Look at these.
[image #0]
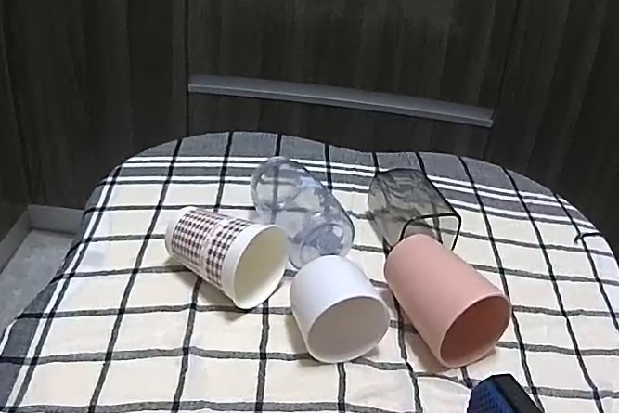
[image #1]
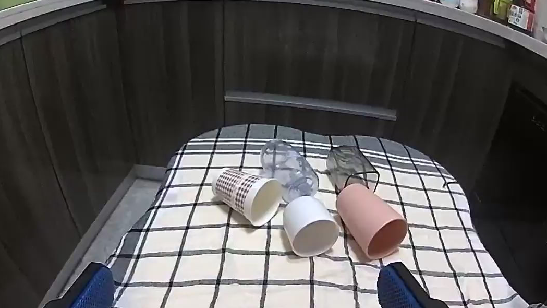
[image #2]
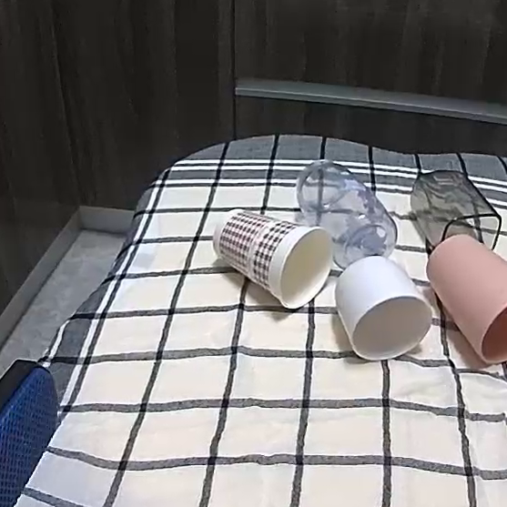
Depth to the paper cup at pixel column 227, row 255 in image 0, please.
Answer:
45.3cm from the camera.
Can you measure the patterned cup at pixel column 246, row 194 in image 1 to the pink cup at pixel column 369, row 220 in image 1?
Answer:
Looks like 17.6cm.
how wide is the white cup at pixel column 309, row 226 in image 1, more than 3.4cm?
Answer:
yes
